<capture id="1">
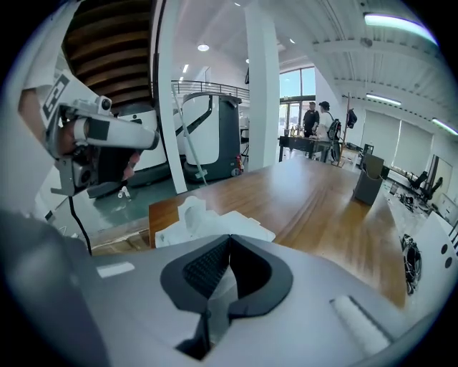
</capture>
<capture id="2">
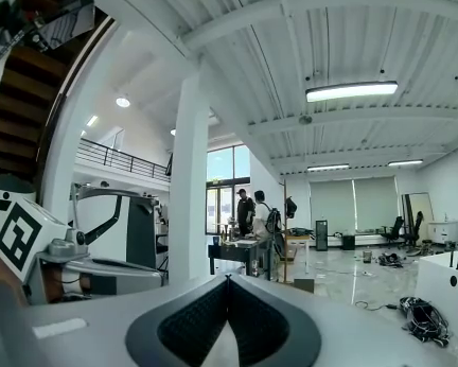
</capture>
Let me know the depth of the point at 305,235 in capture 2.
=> approximately 291.0 cm
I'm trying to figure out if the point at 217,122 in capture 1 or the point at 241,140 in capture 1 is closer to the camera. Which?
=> the point at 217,122 in capture 1
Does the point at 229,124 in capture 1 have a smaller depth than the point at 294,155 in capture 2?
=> yes
